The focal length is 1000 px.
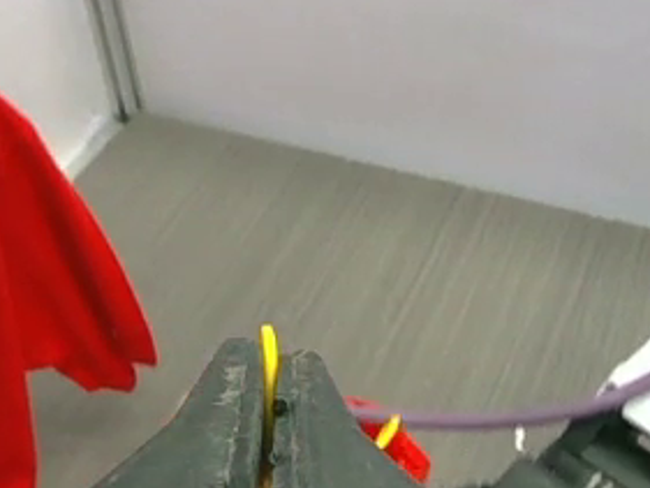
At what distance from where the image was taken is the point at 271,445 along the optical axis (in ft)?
0.328

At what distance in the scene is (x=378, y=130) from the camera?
1087mm

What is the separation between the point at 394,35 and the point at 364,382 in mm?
354

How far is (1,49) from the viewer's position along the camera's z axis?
3.266 feet

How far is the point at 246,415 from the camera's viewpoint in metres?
0.108

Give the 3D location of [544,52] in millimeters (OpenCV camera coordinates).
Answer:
(205, -180, 947)

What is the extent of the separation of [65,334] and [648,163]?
57.9 cm

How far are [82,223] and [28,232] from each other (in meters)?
0.037

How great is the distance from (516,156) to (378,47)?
0.592 ft

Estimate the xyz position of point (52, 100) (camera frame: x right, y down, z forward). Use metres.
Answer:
(-0.302, -0.158, 1.087)

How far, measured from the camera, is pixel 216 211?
1.047 m

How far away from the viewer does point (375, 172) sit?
107.6 centimetres

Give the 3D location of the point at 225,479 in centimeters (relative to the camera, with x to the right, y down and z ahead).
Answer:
(-0.9, 2.1, 8.9)

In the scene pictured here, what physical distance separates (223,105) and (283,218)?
0.650 ft

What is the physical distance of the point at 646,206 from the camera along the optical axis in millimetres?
1003

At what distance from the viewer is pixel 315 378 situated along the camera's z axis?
123mm

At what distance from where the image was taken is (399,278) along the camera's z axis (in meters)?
0.957
